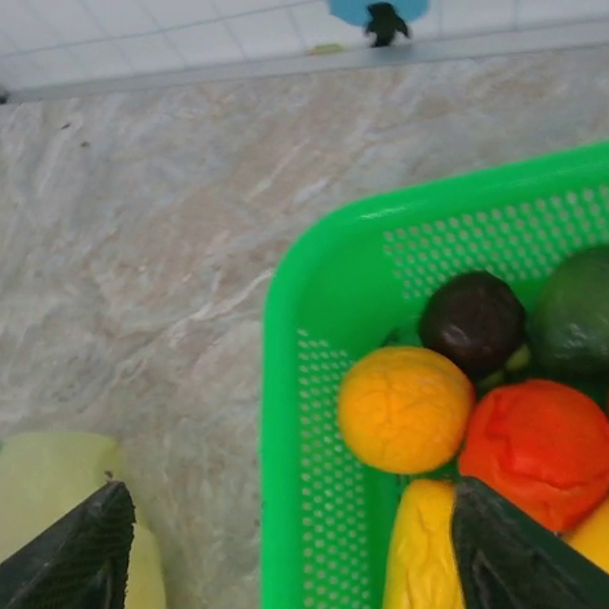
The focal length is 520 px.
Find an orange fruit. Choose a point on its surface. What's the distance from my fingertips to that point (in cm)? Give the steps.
Where the fingertips would meet: at (292, 507), depth ≈ 9.5 cm
Orange fruit: at (404, 397), depth ≈ 27.0 cm
Ahead = object depth - fingertip depth = 27.0 - 9.5 = 17.5 cm
Right of the fingertips ≈ 6.2 cm
Down from the fingertips ≈ 0.7 cm
Straight-line distance = sqrt(ahead^2 + right^2 + down^2) = sqrt(17.5^2 + 6.2^2 + 0.7^2) = 18.6 cm
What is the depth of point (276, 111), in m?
0.477
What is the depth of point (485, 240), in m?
0.290
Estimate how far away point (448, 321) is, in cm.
28.9
